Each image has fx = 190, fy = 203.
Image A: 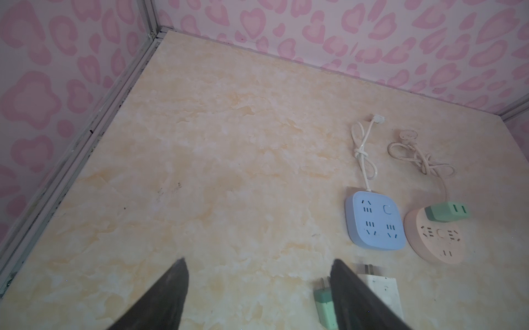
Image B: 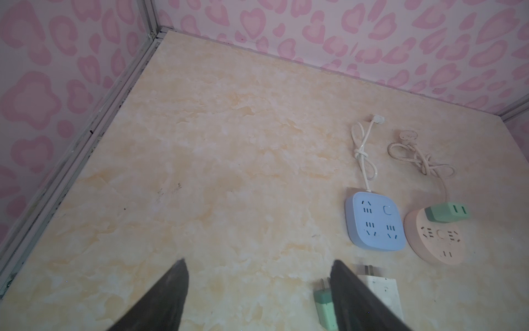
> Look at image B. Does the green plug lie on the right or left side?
Right.
